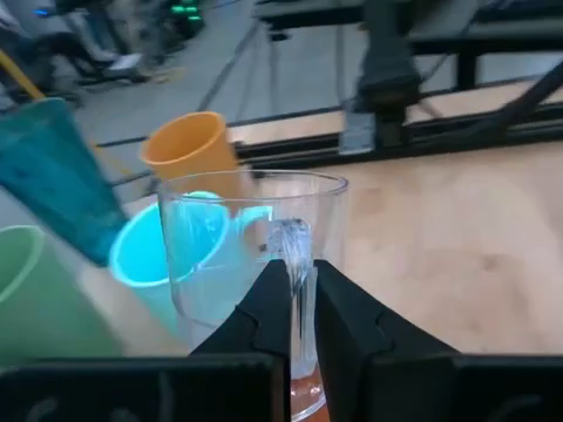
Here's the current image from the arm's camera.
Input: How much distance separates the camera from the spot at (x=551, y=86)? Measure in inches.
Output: 20.6 in
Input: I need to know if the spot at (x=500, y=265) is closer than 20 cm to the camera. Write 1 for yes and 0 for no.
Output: 0
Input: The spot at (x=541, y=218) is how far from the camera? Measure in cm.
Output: 47.2 cm
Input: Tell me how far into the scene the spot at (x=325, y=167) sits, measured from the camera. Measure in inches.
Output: 26.4 in
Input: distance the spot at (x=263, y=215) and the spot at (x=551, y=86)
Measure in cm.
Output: 57.8 cm
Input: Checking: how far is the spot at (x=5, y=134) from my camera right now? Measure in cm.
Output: 30.6 cm
